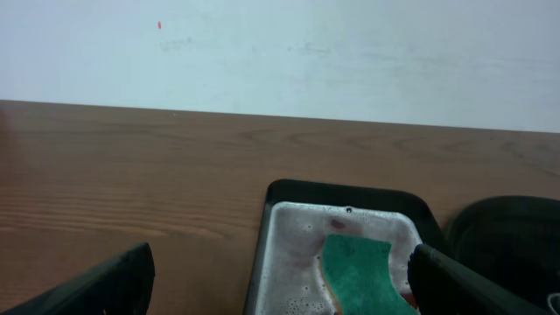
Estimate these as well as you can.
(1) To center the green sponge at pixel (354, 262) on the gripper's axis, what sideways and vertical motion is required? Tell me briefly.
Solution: Go 6.7 cm right and 12.7 cm down.
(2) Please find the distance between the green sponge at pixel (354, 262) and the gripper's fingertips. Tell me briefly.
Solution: About 18.7 cm.
